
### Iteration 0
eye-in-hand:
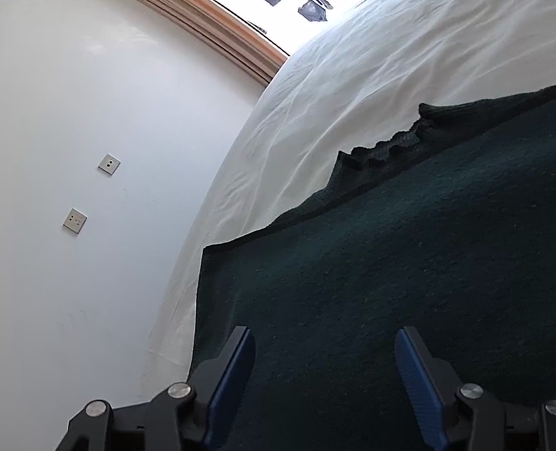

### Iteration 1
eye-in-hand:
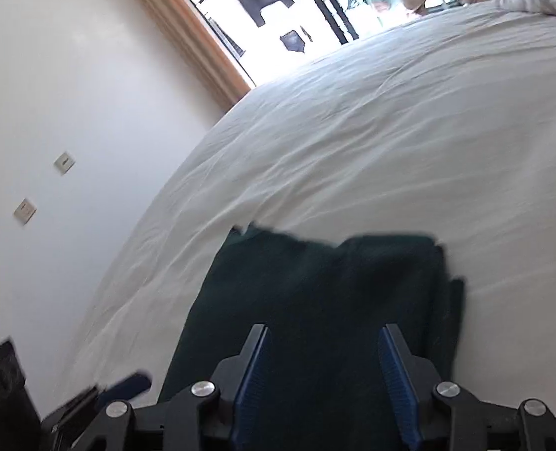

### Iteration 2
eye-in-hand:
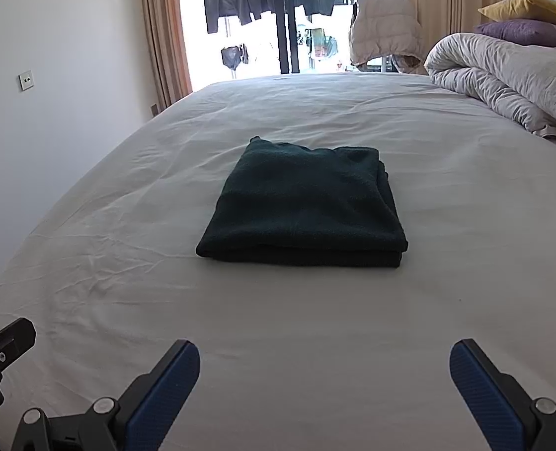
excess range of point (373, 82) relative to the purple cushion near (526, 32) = 50.8 cm
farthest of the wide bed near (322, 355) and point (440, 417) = The wide bed near (322, 355)
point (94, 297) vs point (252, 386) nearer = Point (252, 386)
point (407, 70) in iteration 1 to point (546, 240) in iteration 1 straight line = 46.9 cm
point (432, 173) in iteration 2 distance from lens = 47.1 cm
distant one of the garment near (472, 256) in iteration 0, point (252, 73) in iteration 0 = Point (252, 73) in iteration 0
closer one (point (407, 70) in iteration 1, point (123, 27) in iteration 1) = Point (407, 70) in iteration 1
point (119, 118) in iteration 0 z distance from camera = 134.2 cm
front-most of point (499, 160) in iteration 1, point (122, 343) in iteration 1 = Point (499, 160) in iteration 1
